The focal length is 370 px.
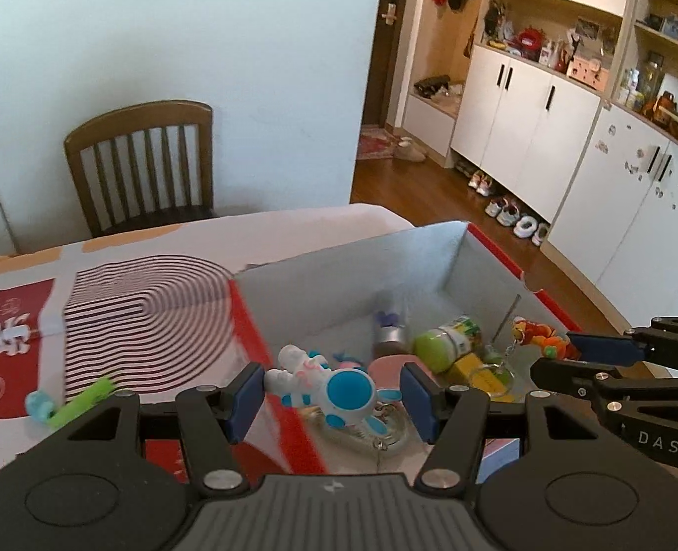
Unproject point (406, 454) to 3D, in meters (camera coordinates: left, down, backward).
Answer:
(-0.062, 0.163, -0.309)

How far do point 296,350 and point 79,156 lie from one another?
1041 mm

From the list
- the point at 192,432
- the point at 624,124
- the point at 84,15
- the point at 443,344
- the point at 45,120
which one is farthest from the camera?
the point at 624,124

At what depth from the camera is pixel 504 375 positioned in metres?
0.372

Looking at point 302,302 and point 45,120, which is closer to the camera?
point 302,302

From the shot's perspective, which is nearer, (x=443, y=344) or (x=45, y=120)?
(x=443, y=344)

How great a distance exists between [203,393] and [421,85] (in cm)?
310.3

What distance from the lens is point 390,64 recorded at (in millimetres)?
2708

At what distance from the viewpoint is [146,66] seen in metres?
0.828

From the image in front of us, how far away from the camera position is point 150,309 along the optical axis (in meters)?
0.388

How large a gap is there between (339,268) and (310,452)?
0.194m

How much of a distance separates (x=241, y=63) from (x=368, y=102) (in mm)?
2163

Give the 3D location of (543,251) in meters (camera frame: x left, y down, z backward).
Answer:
(-1.207, -0.143, -1.957)

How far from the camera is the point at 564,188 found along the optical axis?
172.1 centimetres

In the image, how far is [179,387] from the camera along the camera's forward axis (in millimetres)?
331

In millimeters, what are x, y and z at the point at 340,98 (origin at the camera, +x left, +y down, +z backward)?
(-9, -601, -1165)

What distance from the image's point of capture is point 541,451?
6.1cm

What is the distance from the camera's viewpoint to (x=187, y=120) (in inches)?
37.68

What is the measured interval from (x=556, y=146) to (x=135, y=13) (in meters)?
2.003

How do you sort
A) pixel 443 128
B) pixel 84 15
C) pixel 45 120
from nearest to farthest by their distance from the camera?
pixel 84 15 → pixel 45 120 → pixel 443 128

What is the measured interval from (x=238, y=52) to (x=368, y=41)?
430mm

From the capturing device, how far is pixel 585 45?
153.0cm
